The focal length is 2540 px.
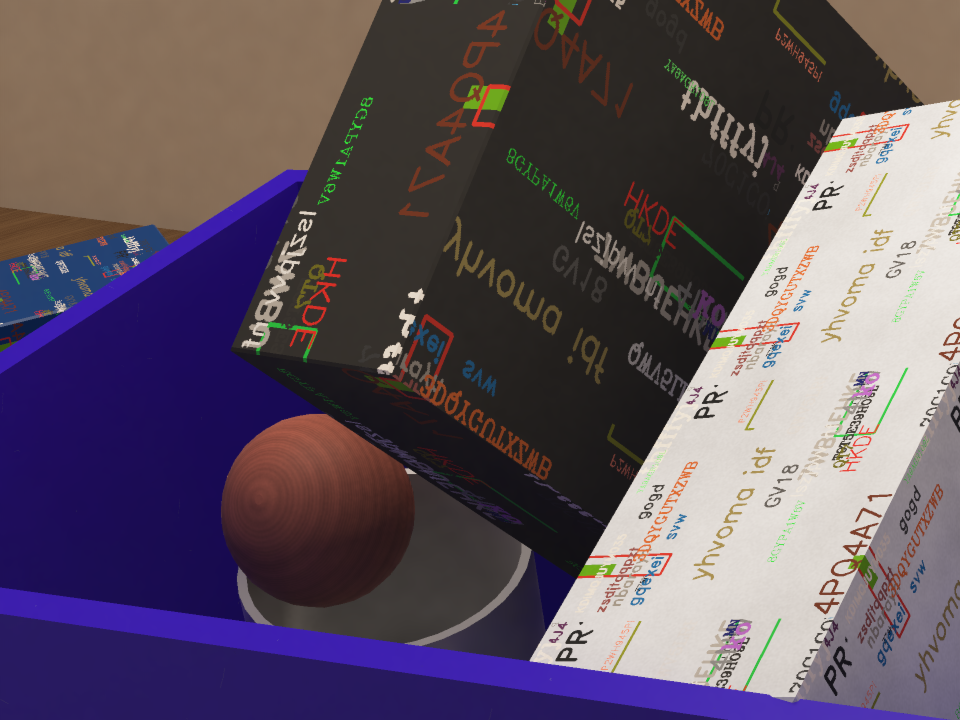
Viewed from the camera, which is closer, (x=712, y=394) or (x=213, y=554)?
(x=712, y=394)

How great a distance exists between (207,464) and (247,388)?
3.3 cm

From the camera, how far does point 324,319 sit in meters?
0.64

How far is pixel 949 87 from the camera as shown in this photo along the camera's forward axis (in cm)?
345.1

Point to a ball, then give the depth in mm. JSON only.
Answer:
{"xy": [316, 512], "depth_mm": 750}

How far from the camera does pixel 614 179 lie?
670 millimetres

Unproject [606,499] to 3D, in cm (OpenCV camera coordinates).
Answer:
(3.4, 3.7, 68.1)

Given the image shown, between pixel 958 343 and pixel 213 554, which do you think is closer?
pixel 958 343

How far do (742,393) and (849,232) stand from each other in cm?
5.9

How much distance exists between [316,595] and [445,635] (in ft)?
0.14

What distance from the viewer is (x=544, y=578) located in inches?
35.19

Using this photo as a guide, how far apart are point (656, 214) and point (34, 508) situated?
21.5 cm

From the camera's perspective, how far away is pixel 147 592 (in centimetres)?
81.6

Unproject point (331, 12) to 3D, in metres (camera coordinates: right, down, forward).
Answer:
(-0.239, -0.560, 4.095)

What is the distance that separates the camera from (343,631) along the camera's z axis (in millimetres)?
846

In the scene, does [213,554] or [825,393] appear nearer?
[825,393]

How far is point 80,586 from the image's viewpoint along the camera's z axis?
2.576 ft

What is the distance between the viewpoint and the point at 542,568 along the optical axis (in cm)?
89.2
